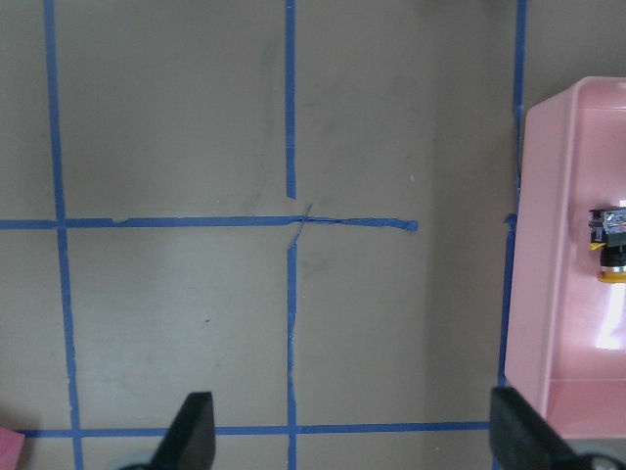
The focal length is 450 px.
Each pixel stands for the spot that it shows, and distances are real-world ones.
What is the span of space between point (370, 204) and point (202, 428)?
0.37 meters

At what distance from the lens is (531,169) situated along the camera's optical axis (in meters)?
0.45

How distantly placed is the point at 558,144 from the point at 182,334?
41.4 centimetres

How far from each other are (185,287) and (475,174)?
33.0 centimetres

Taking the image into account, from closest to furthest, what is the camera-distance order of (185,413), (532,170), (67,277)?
(185,413) → (532,170) → (67,277)

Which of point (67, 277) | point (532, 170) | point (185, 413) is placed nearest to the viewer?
point (185, 413)

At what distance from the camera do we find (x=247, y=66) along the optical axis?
45.8 cm

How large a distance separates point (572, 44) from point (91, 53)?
1.598 ft

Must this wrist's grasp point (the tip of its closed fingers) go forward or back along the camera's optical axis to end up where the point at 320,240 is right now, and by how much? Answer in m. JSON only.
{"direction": "forward", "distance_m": 0.322}

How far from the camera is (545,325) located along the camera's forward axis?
0.41 metres

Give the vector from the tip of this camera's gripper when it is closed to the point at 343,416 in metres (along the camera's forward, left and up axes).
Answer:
(0.348, -0.021, -0.144)

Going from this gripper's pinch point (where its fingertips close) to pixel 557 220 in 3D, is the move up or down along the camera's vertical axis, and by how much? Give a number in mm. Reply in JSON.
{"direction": "up", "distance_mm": 71}

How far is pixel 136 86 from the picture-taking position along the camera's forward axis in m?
0.46

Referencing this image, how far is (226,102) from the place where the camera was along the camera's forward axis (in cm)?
46.2

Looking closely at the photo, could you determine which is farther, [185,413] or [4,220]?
[4,220]

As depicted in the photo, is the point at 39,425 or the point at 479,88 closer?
the point at 479,88

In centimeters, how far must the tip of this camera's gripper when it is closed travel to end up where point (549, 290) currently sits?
31.3

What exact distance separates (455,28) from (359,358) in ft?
1.18

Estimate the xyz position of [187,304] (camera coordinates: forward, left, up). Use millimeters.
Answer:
(489, 136, -73)

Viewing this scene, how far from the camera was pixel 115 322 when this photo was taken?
490 mm

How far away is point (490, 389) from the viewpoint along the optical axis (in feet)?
1.67

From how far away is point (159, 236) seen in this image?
479mm

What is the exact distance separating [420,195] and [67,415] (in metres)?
0.46

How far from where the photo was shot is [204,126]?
0.47 meters

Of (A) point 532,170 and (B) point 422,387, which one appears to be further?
(B) point 422,387

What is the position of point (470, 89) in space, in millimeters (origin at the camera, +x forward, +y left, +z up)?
(466, -161, 151)

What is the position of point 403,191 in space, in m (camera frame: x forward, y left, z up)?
(0.478, -0.094, 0.047)
